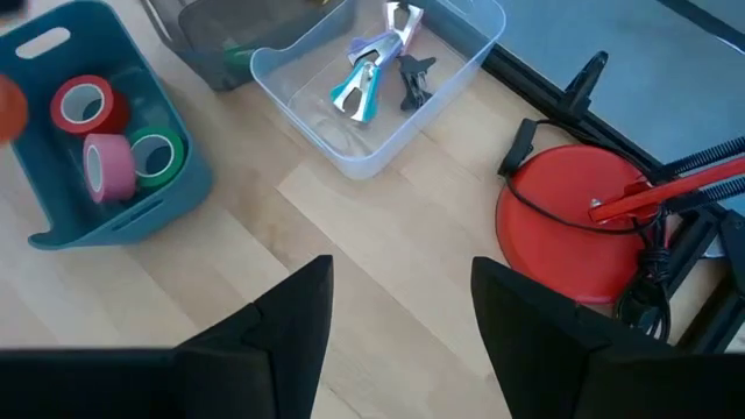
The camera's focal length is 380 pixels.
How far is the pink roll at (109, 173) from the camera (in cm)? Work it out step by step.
True size: about 6.0 cm
Edges: (106, 134), (112, 201)
Size in the image = sqrt((112 - 106)^2 + (201 - 134)^2) = 67 px
Depth = focal length * true size / size in the image = 380 * 6.0 / 67 = 34.0 cm
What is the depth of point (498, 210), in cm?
35.6
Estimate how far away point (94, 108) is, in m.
0.38
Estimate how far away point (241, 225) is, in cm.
36.4
